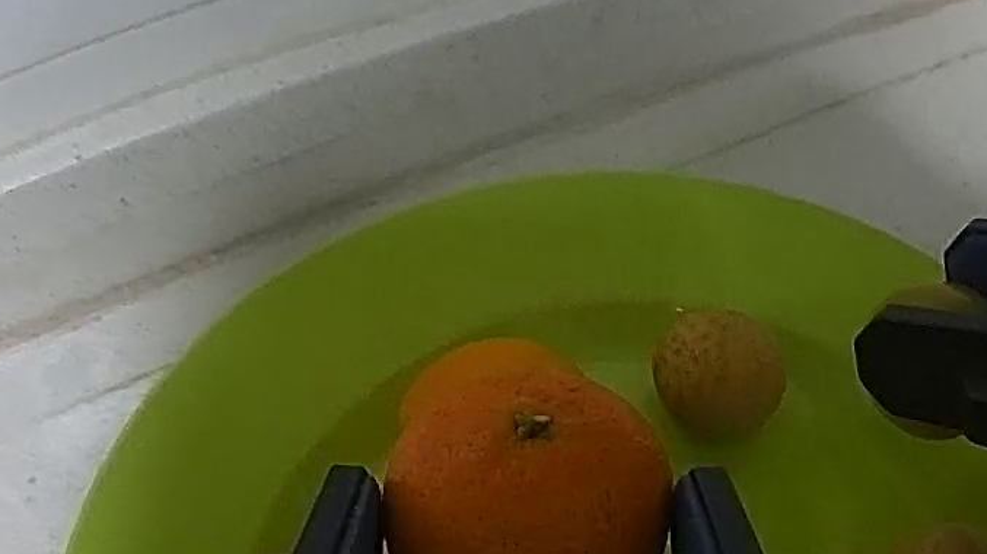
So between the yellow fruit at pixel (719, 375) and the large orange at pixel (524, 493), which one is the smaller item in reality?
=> the yellow fruit
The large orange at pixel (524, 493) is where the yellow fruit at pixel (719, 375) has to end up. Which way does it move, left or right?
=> left
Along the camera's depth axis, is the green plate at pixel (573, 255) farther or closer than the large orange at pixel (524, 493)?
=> farther
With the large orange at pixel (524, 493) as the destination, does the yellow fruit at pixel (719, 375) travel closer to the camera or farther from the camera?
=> closer
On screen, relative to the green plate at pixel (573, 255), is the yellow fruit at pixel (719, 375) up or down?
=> down
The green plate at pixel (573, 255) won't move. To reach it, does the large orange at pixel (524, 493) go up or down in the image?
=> up
